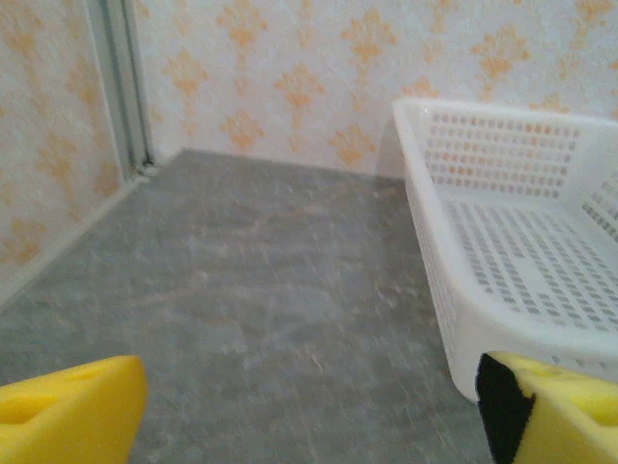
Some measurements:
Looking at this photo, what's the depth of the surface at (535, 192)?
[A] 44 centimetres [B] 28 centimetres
A
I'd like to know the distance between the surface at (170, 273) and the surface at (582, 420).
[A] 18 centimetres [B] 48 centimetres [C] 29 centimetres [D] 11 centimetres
C
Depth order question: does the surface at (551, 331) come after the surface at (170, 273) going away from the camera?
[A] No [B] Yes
A
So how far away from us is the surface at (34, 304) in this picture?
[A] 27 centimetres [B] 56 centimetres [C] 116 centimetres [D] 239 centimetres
A
